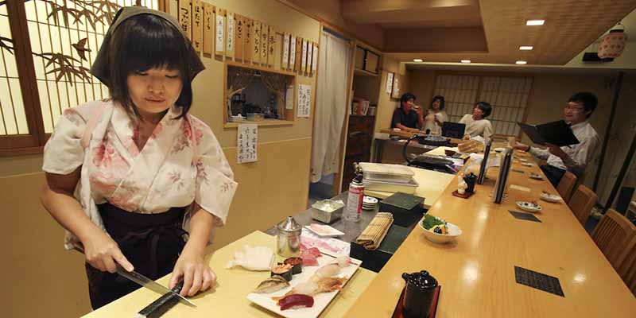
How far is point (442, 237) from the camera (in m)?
1.09
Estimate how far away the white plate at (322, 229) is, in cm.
130.1
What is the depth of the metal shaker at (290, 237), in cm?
102.8
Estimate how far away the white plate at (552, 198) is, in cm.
177.3
